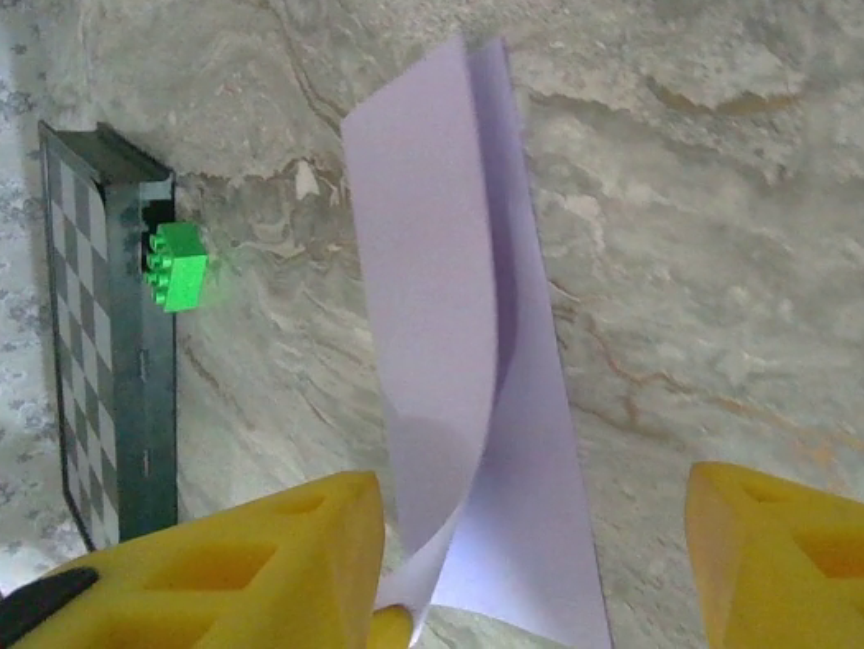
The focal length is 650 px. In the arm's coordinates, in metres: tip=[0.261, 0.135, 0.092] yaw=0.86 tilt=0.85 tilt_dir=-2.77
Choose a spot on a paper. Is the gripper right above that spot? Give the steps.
Paper: at (494, 516)
Spot straight below the gripper: (775, 382)
Error right in the image ≈ -0.101 m
Error up in the image ≈ -0.068 m
Image right, in the arm's axes = (cos(yaw), sin(yaw)) = (cos(0.86), sin(0.86)) = (0.652, 0.758)
Image up, in the arm's axes = (-sin(yaw), cos(yaw)) = (-0.758, 0.652)
Move = error right * image right + error up * image up = -0.101 * (0.652, 0.758) + (-0.068) * (-0.758, 0.652) = (-0.014, -0.121) m
New position = tip + move = (0.261, 0.135) + (-0.014, -0.121) = (0.247, 0.014) m
Distance to move = sqrt((-0.014)^2 + (-0.121)^2) = 0.122 m
Lined up (within 0.02 m)? 0.122 >= 0.02, so no
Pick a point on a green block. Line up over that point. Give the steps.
Green block: at (175, 270)
Spot straight below the gripper: (775, 382)
Error right in the image ≈ -0.361 m
Error up in the image ≈ 0.007 m
Image right, in the arm's axes = (cos(yaw), sin(yaw)) = (cos(0.86), sin(0.86)) = (0.652, 0.758)
Image up, in the arm's axes = (-sin(yaw), cos(yaw)) = (-0.758, 0.652)
Move = error right * image right + error up * image up = -0.361 * (0.652, 0.758) + 0.007 * (-0.758, 0.652) = (-0.241, -0.269) m
New position = tip + move = (0.261, 0.135) + (-0.241, -0.269) = (0.020, -0.134) m
Distance to move = sqrt((-0.241)^2 + (-0.269)^2) = 0.361 m
Lined up before the move (within 0.02 m)? 0.361 >= 0.02, so no
